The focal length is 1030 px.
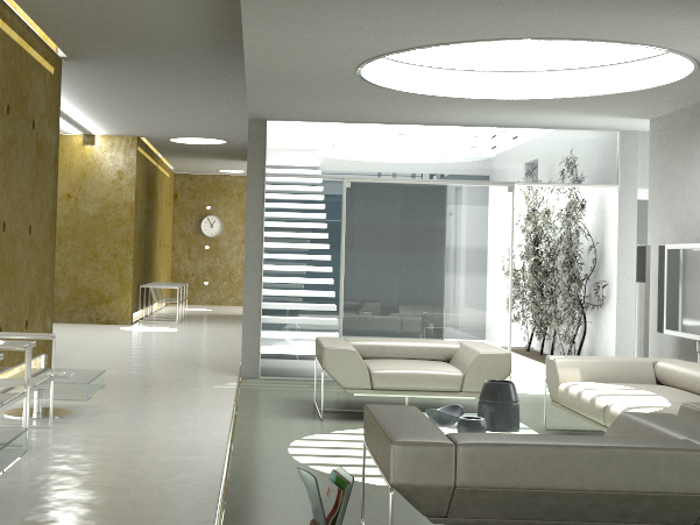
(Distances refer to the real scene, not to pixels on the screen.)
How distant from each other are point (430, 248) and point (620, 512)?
6825mm

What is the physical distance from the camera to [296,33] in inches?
259

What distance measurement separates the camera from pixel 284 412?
8412mm

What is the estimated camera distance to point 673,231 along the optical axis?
9.65 meters

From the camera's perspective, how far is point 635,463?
4053mm

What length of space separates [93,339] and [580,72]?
27.8 ft

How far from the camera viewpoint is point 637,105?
30.8ft

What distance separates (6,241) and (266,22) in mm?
3636

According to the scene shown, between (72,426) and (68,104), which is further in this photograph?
(68,104)

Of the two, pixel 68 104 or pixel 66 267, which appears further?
pixel 66 267

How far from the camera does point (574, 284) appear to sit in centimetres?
1143

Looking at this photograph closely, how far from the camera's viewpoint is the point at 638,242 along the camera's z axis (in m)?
11.3

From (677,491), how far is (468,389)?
13.5 ft

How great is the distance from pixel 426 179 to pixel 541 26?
4.59 m

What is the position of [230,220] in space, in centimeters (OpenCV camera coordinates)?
(-301, -105, 2574)

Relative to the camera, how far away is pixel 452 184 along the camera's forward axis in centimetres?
1088

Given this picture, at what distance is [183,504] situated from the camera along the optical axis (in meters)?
5.19

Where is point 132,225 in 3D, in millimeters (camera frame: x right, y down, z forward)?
(-3779, -644, 17683)

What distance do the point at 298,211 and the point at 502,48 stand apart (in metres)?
3.26

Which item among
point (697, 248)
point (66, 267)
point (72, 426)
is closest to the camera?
point (72, 426)

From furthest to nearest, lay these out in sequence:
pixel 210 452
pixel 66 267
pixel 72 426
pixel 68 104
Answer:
pixel 66 267 → pixel 68 104 → pixel 72 426 → pixel 210 452

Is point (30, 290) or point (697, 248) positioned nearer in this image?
point (697, 248)

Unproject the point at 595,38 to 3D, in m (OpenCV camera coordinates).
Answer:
(1.55, -1.42, 6.66)
